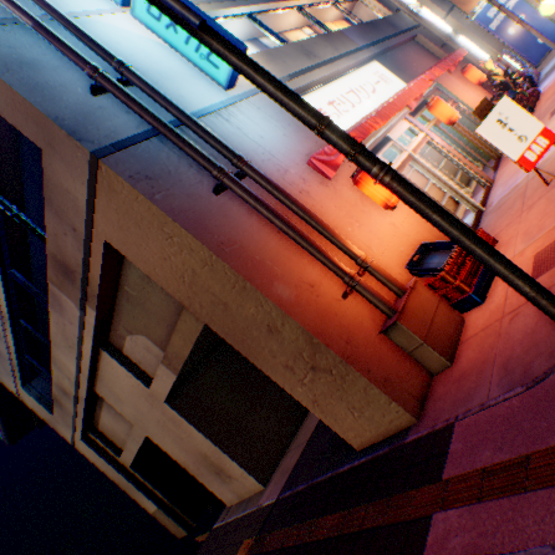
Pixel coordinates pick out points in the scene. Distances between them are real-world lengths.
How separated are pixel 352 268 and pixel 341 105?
5532 mm

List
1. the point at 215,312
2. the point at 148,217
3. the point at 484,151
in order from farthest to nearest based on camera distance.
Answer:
the point at 484,151 > the point at 215,312 > the point at 148,217

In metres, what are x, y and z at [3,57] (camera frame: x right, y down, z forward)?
(-4.07, -3.32, 6.14)

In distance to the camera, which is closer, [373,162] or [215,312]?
[373,162]

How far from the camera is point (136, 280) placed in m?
8.45

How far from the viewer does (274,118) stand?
7.93m

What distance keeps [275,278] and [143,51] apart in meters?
5.31

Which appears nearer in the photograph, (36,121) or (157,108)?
(36,121)

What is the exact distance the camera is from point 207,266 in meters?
5.88

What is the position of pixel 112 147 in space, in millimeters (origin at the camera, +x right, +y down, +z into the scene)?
(-2387, -1937, 5974)

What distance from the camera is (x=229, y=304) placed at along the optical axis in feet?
20.1

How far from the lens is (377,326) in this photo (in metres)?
5.96

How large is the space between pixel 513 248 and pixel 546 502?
4476 millimetres

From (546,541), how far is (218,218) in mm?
5006

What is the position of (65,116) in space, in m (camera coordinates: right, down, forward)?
(-3.06, -2.38, 5.97)

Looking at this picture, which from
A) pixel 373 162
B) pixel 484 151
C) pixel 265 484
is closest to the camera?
pixel 373 162

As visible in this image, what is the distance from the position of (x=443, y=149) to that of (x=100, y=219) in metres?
8.91

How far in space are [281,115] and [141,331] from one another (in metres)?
5.83

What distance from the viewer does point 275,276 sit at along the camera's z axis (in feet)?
18.9

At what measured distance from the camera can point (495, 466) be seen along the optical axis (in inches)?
135

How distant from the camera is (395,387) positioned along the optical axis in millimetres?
5495

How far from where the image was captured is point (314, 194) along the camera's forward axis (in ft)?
23.3
